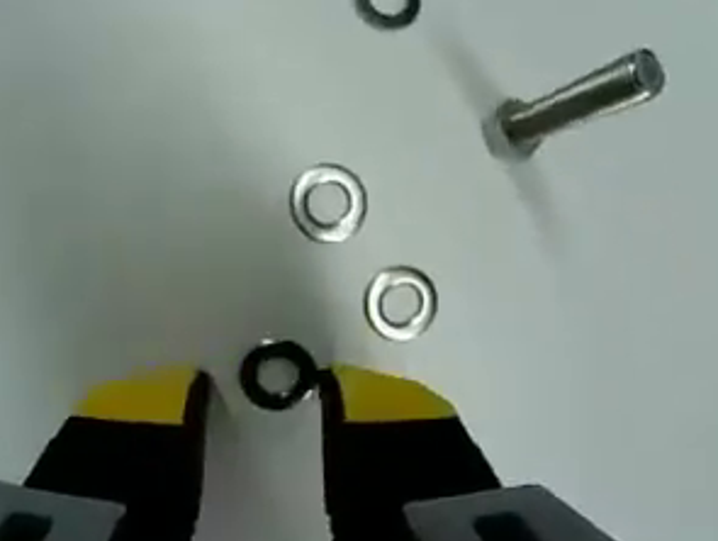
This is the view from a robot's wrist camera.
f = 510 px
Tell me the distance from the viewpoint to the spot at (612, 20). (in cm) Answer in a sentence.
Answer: I'd say 14.7 cm.
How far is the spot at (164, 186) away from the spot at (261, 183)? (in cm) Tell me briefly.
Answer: Just about 2.5 cm.
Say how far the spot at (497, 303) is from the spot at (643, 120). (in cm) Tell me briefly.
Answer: Close to 8.1 cm.
